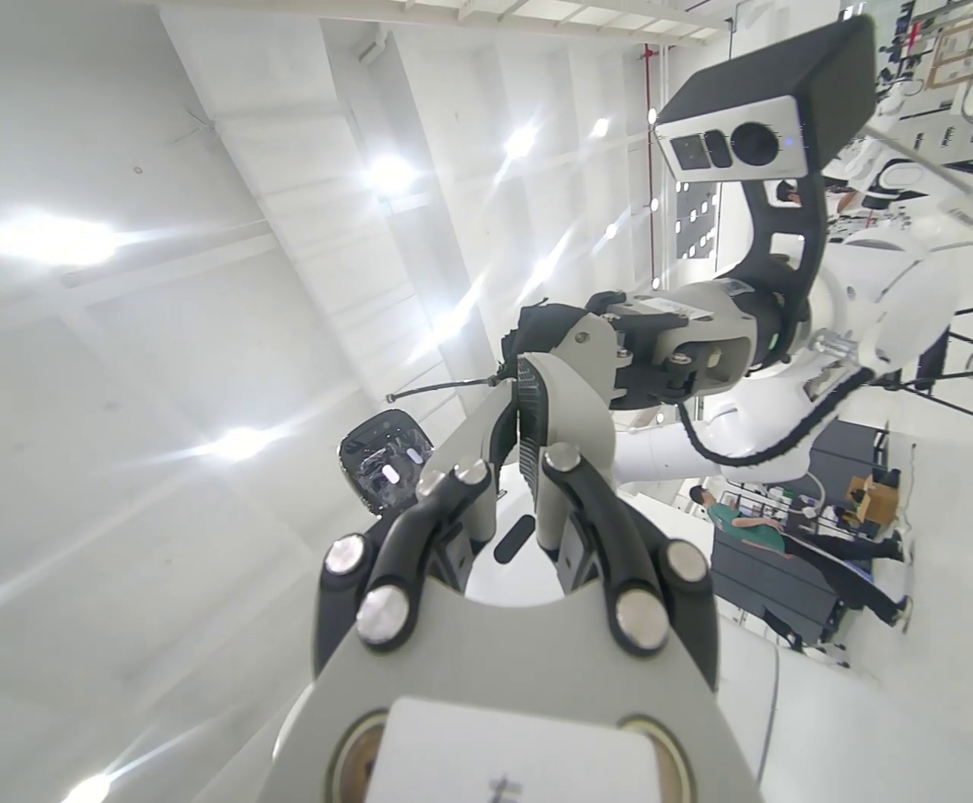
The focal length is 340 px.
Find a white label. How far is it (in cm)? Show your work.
Pixel: (441, 753)
Edges: (380, 750), (653, 750)
Span in the image = 653 - 380 = 273 px
True span ≈ 3.9 cm
Depth = focal length * true span / span in the image = 340 * 3.9 / 273 = 4.9 cm
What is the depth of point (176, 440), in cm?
215.2
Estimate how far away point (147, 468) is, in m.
2.082
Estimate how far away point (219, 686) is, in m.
2.671
